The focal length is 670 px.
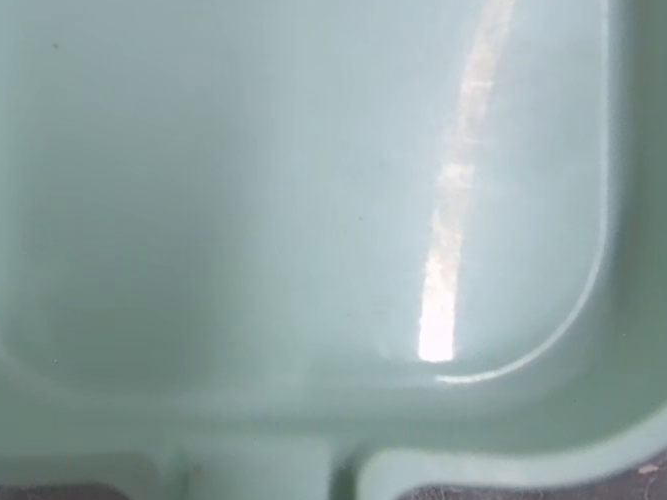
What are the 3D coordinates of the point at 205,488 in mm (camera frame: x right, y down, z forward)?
(-16, 27, 85)

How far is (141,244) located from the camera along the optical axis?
11.8 centimetres

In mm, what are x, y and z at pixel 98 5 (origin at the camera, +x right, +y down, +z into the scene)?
(-44, -43, 119)

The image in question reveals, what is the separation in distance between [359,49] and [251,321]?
0.162 ft

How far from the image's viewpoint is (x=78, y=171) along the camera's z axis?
11.8 cm

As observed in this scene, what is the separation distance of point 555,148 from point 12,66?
10.0cm

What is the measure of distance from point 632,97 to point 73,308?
0.339 feet

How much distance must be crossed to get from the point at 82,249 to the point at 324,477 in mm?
60

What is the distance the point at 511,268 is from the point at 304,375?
0.04 m

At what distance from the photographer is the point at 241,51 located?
119 millimetres

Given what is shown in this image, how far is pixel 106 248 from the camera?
0.12 metres

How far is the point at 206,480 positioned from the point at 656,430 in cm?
5.6

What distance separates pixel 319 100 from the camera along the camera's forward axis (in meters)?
0.12

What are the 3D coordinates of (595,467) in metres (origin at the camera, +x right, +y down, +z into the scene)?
(0.031, 0.024, 0.087)

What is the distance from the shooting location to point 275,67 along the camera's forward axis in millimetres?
119

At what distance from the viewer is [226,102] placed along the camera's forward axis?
119 mm

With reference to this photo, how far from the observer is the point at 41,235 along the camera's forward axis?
0.12 metres

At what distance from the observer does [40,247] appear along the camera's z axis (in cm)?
11.8
